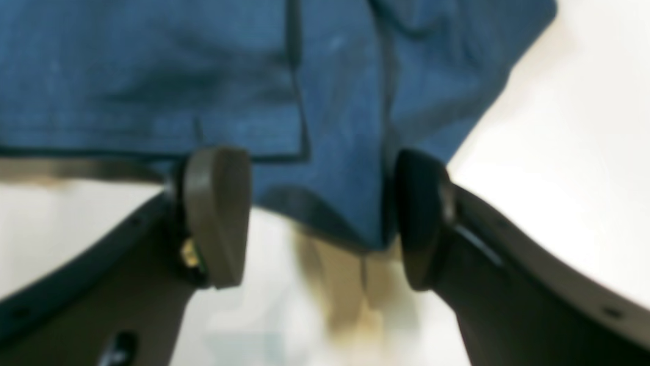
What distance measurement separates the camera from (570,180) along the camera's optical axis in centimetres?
12.4

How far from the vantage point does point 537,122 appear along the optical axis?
0.126 meters

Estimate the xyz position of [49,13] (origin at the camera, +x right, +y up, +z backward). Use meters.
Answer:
(-0.119, 0.073, -0.145)

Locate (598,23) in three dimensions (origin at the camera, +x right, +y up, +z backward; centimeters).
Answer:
(9.8, 5.7, -12.3)

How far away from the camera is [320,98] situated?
0.136 metres

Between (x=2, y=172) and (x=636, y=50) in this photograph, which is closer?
(x=636, y=50)

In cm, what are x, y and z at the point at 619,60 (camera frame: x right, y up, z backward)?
(10.5, 4.4, -12.2)

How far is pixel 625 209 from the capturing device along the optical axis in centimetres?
12.2

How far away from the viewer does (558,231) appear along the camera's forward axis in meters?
0.125

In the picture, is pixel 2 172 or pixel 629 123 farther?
pixel 2 172

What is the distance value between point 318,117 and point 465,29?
0.062 meters

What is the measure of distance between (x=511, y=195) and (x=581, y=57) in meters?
0.056

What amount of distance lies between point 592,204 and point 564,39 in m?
0.061

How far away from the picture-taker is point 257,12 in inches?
5.40

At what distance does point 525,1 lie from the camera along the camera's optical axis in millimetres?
123

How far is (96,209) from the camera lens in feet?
0.533

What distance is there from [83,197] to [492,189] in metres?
0.186

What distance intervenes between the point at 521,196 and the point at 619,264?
42mm

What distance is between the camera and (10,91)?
144 millimetres

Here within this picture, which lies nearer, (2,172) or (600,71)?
(600,71)

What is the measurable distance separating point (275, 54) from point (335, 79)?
0.027 m
